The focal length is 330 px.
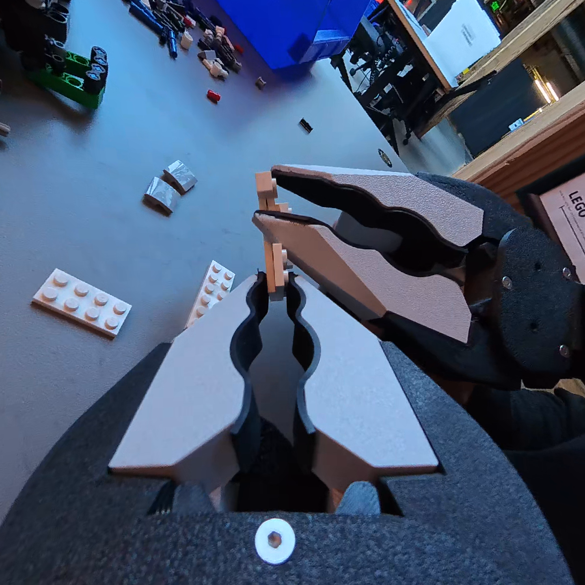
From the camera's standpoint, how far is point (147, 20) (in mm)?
257

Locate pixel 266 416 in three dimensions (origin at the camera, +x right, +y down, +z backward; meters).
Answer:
(-0.014, 0.066, -0.168)

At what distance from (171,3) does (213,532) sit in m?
0.384

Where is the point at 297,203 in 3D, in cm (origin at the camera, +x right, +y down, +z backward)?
(0.3, -7.5, -29.0)

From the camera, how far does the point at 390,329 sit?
135 mm

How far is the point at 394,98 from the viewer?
3143 millimetres

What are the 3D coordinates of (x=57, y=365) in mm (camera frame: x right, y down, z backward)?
(-88, 28, -117)

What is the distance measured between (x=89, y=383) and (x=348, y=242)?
0.375 feet

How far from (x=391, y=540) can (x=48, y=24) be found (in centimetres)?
22.3

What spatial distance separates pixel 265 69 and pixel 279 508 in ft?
1.360

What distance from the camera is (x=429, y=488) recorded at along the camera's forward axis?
0.195 feet

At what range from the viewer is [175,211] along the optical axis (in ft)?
0.628

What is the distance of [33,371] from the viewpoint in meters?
0.111

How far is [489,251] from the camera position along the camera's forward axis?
157 millimetres

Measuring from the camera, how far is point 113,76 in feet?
0.683

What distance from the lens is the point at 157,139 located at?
209 mm

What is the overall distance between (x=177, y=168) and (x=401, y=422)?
0.629ft
